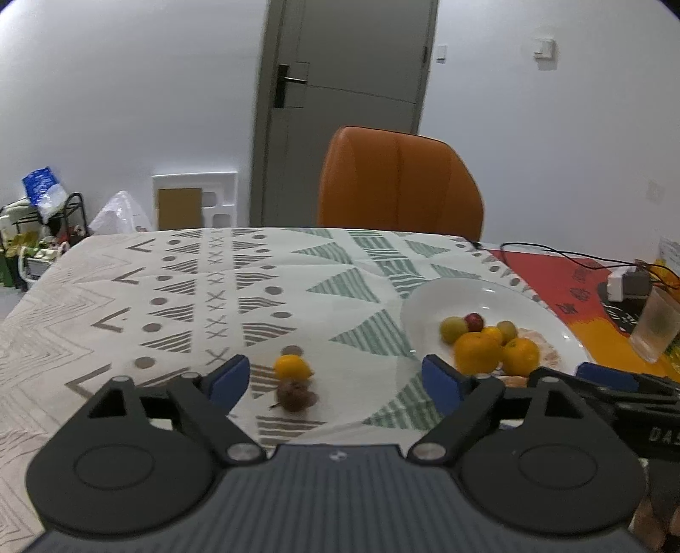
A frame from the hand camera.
[request] Compare the depth of the white plate near <429, 306> and the small yellow fruit near <291, 367>. Which is farther?
[reply] The white plate.
[request] Determine the distance from the white plate near <429, 306> to the brown fruit near <294, 394>.
[reply] 6.5 in.
[request] Which one is farther, camera-wise: the tablecloth near <191, 289> or the large orange near <477, 358>?
[reply] The tablecloth.
[request] How far does the camera sit from pixel <119, 229>?
[reply] 49.0 in.
[request] Give me the range from the camera to the brown fruit near <294, 394>.
[reply] 8.3 in.
